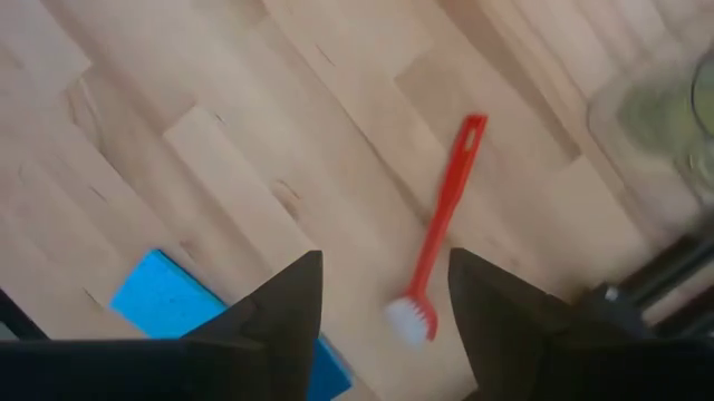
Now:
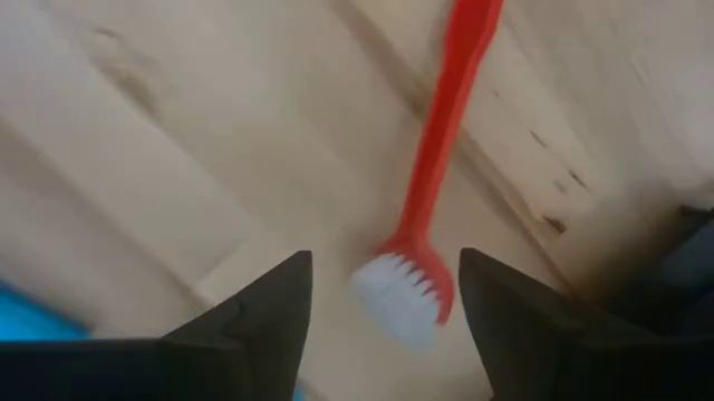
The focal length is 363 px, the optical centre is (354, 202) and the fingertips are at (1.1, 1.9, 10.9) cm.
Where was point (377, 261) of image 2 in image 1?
[397, 302]
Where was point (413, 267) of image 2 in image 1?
[416, 305]
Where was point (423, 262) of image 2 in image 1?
[421, 303]
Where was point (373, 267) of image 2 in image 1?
[395, 305]
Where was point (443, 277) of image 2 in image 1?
[431, 312]
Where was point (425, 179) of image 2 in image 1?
[423, 261]
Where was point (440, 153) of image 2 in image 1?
[431, 248]
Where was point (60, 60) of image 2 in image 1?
[260, 193]
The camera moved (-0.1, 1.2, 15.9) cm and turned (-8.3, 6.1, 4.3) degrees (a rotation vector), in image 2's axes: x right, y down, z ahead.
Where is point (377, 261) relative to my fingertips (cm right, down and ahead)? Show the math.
Match in image 1: (397, 302)
Lens distortion: small, but the point shifts too little to triangulate reliably
Estimated depth: about 15.3 cm
Right of the camera = (x - centre x) * depth / focal length = (377 - 354) * 15.3 / 363 = 1.0 cm
Down from the camera = (y - centre y) * depth / focal length = (261 - 202) * 15.3 / 363 = 2.5 cm
From the fingertips = (right, down, depth) - fingertips = (1.0, 2.5, 15.3) - (1.1, 1.9, 10.9) = (-0.1, 0.6, 4.4) cm
Between the fingers? no
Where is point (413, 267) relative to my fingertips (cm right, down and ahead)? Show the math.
Match in image 1: (416, 305)
Lens distortion: small
With the camera's turn undone = (416, 305) rotated by (8.3, -6.1, -4.3) degrees = (381, 246)
Disparity in x = 381 - 413 = -32 px
Pixels from centre = 381 - 354 = 27 px
Depth = (focal length * move right - pixels from centre * move ahead) / disparity = (363 * (-0.1) - 27 * 15.9) / (-32) = (-36.3 - 429.3) / (-32) = -465.6 / (-32) = 14.6 cm
Right of the camera = (x - centre x) * depth / focal length = (413 - 354) * 14.6 / 363 = 2.4 cm
Down from the camera = (y - centre y) * depth / focal length = (267 - 202) * 14.6 / 363 = 2.6 cm
From the fingertips = (right, down, depth) - fingertips = (2.4, 2.6, 14.6) - (1.1, 1.9, 10.9) = (1.3, 0.7, 3.7) cm
Between the fingers? no
